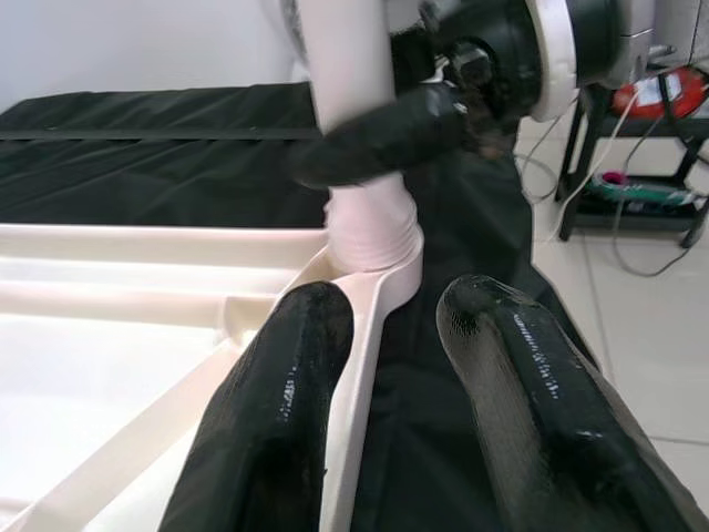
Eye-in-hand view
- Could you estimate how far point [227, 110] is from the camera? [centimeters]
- Roughly 47.8 centimeters
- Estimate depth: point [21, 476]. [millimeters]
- Roughly 220 millimeters
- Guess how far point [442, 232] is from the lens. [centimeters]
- Roughly 31.9 centimeters
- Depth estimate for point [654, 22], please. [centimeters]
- Roughly 16.7 centimeters
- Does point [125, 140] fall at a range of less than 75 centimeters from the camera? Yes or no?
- Yes
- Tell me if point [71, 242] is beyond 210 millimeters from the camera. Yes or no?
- Yes
